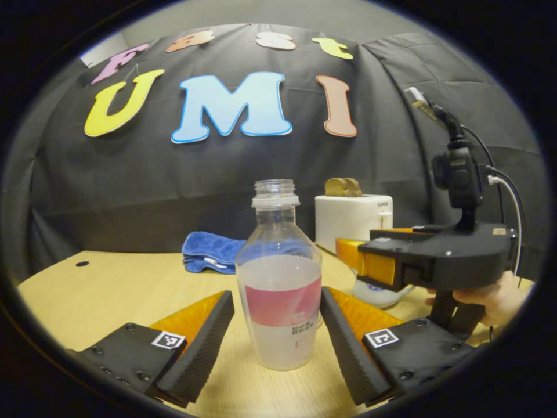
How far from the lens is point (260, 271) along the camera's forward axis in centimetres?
10.9

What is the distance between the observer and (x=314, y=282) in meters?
0.115

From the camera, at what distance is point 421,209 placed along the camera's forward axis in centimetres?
61.2

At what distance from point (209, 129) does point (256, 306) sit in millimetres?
514

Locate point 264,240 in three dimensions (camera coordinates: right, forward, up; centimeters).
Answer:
(-0.9, 11.9, -2.3)

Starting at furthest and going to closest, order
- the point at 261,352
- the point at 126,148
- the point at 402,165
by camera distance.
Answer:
the point at 402,165
the point at 126,148
the point at 261,352

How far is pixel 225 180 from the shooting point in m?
0.488

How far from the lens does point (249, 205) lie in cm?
50.9

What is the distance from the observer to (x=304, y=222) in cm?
54.7

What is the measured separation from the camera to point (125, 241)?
469 millimetres

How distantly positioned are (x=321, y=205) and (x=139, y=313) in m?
0.502

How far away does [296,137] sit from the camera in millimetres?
503

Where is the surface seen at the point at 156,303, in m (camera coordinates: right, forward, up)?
(-0.218, 0.237, -0.193)

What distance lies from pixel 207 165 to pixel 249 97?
10.53 inches

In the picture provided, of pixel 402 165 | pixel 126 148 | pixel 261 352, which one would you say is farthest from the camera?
pixel 402 165

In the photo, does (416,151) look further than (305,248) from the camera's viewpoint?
Yes

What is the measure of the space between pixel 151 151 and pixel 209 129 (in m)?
0.195

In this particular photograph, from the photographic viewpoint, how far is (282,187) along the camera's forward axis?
0.124 metres

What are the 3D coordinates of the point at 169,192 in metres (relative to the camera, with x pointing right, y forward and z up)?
(-0.315, 0.467, 0.056)

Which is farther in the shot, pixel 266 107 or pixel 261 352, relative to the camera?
pixel 266 107

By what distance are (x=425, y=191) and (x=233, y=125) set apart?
78.3 cm

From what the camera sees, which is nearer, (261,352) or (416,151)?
(261,352)

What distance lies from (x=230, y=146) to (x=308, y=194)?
0.272 meters
